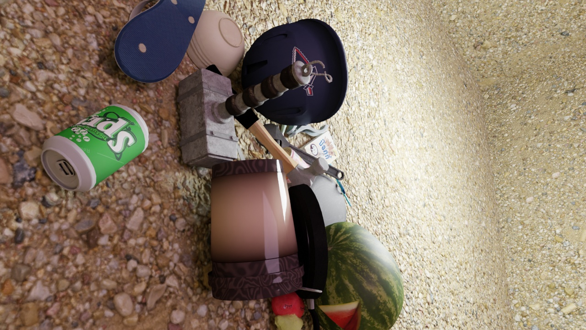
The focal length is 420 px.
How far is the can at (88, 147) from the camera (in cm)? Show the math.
Edge pixels: (50, 178), (140, 115)
Real size across the view ~ 16.3 cm
Size in the image = sqrt((140 - 50)**2 + (178 - 115)**2) = 110 px
Depth = focal length * real size / size in the image = 420 * 16.3 / 110 = 62.2 cm
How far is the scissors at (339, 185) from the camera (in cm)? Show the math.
Edge pixels: (330, 164), (349, 206)
Real size across the view ~ 12.8 cm
Size in the image = sqrt((349 - 330)**2 + (206 - 164)**2) = 46 px
Depth = focal length * real size / size in the image = 420 * 12.8 / 46 = 116.9 cm
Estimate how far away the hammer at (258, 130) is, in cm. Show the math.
Edge pixels: (296, 61), (295, 184)
Real size across the view ~ 26.2 cm
Size in the image = sqrt((296 - 295)**2 + (184 - 61)**2) = 123 px
Depth = focal length * real size / size in the image = 420 * 26.2 / 123 = 89.5 cm
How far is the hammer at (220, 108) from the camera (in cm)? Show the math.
Edge pixels: (180, 81), (330, 81)
Real size across the view ~ 26.4 cm
Size in the image = 330 - 180 = 150 px
Depth = focal length * real size / size in the image = 420 * 26.4 / 150 = 73.9 cm
